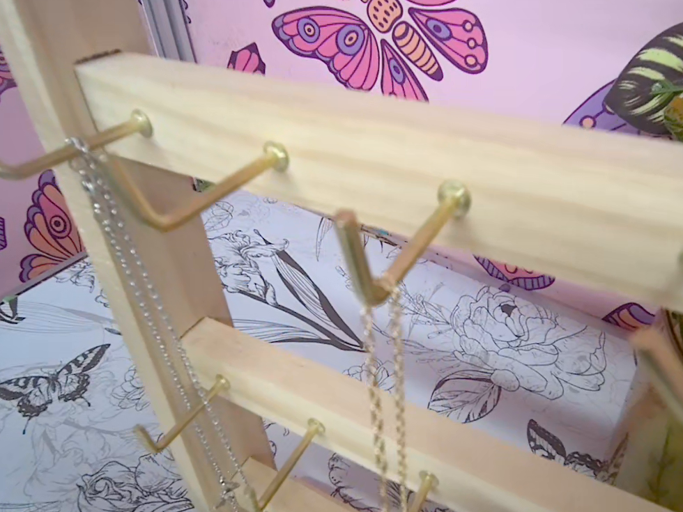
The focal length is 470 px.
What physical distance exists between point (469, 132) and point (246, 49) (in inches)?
21.80

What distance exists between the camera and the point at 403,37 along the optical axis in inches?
17.35

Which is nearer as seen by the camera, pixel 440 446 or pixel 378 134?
pixel 378 134

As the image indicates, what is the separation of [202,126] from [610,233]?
0.086m

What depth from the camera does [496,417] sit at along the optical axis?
0.338 meters

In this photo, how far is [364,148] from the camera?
9.0cm

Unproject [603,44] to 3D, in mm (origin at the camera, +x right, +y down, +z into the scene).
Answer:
(192, -143, 337)

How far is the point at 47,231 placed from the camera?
1.969 feet

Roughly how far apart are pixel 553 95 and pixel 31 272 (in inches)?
23.46

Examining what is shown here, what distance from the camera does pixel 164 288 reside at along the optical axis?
0.161m

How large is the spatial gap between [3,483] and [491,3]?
19.16 inches

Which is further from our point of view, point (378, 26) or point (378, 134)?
point (378, 26)

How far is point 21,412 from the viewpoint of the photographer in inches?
15.37

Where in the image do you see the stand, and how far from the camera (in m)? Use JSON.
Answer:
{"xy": [569, 229], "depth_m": 0.075}

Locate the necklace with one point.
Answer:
(376, 410)

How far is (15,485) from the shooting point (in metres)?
0.340

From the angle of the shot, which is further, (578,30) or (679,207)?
(578,30)

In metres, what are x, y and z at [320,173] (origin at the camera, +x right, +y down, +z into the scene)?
(-0.004, -0.015, 0.098)

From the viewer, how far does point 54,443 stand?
1.196ft
